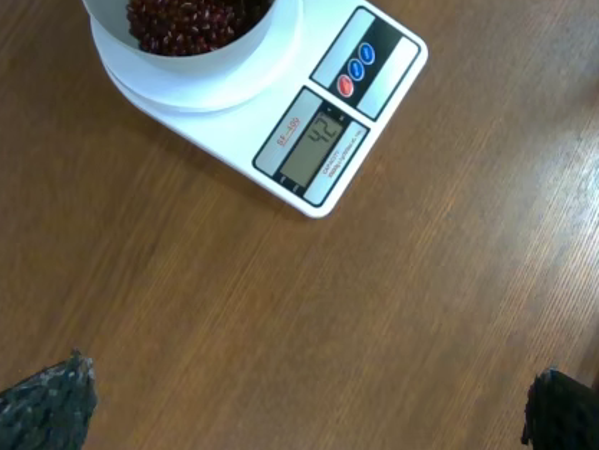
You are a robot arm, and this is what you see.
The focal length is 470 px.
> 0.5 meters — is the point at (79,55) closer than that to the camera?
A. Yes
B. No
A. Yes
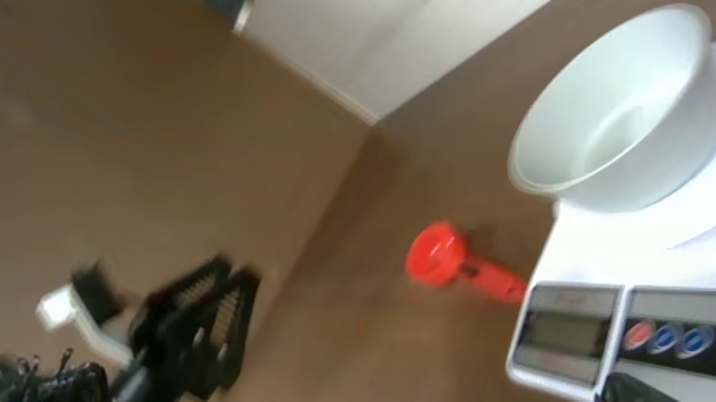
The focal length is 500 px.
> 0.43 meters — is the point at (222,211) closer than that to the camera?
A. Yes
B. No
B. No
